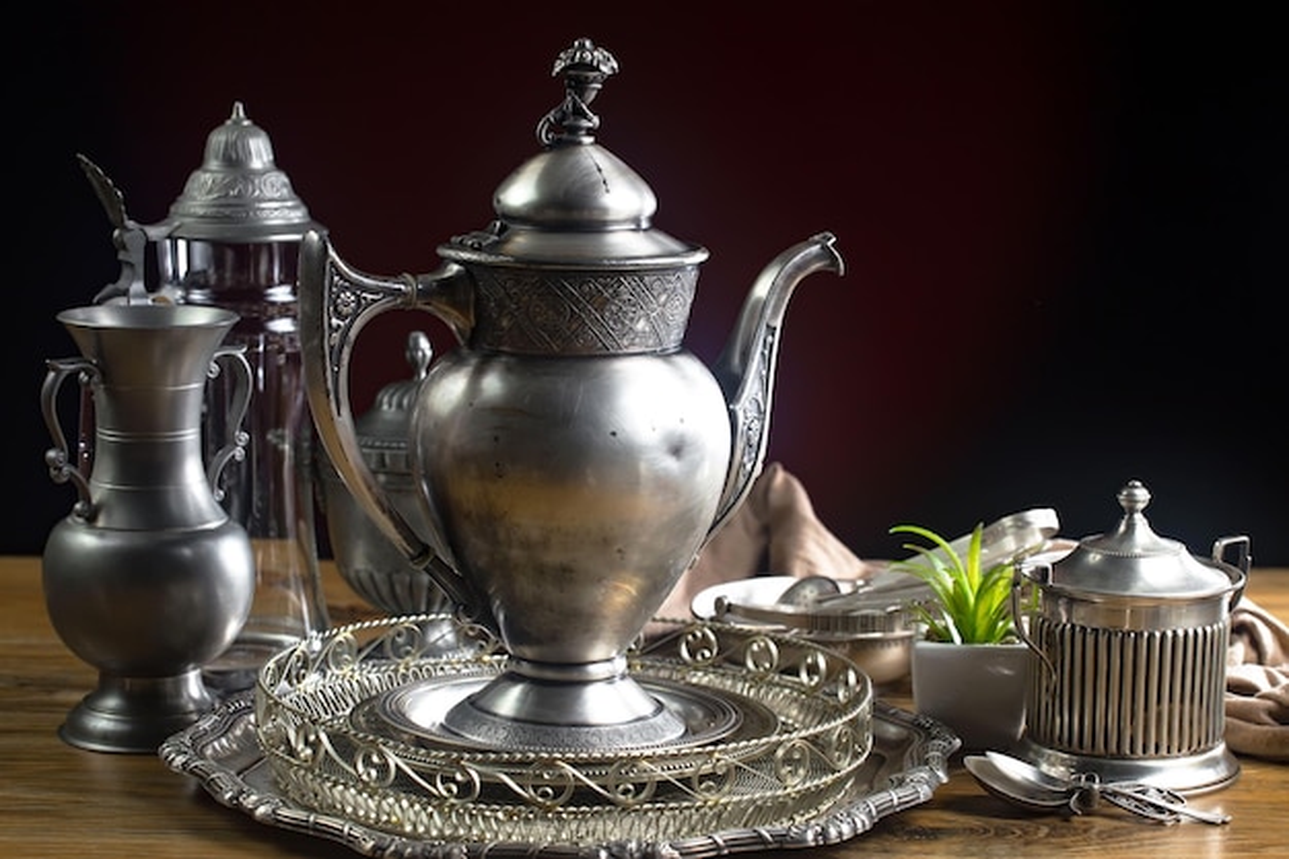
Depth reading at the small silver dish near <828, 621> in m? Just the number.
1.6
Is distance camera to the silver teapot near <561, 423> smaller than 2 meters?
yes
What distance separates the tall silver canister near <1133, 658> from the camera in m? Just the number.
1.5
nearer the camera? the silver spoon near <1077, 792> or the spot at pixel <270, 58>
silver spoon near <1077, 792>
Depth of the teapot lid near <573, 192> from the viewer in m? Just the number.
1.4
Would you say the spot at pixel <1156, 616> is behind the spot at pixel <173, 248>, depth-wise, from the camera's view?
no
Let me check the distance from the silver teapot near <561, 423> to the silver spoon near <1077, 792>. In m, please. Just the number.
0.3
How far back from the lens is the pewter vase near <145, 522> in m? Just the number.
1.5
